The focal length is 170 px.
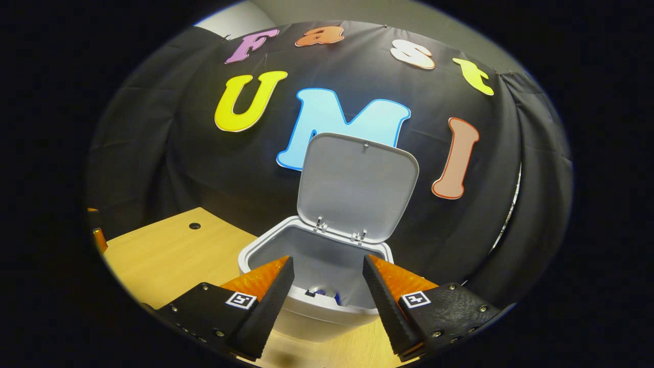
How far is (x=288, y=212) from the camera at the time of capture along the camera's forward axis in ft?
1.72

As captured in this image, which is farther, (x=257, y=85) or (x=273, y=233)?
(x=257, y=85)

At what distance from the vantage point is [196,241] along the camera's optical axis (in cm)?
42.3

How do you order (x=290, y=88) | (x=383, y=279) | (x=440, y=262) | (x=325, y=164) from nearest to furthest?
(x=383, y=279), (x=325, y=164), (x=290, y=88), (x=440, y=262)

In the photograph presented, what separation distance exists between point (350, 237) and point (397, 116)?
1.253 ft

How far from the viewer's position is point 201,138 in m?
0.52

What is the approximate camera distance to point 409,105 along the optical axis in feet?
1.26

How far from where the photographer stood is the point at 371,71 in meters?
0.39

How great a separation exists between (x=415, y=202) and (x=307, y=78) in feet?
1.90

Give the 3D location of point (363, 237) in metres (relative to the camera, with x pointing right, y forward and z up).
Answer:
(0.066, 0.291, -0.105)

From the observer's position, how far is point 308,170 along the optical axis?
0.29 meters

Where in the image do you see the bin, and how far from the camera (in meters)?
(265, 255), 0.220 meters

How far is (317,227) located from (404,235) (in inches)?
13.62

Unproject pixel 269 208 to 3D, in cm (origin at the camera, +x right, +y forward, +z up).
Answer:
(-21.0, 53.8, -7.7)

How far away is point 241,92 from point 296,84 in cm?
23.4

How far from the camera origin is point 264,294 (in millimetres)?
75

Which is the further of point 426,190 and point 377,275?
point 426,190

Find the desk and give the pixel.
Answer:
[162,255]

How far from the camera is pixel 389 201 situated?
0.845ft

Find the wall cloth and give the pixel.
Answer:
(153, 153)
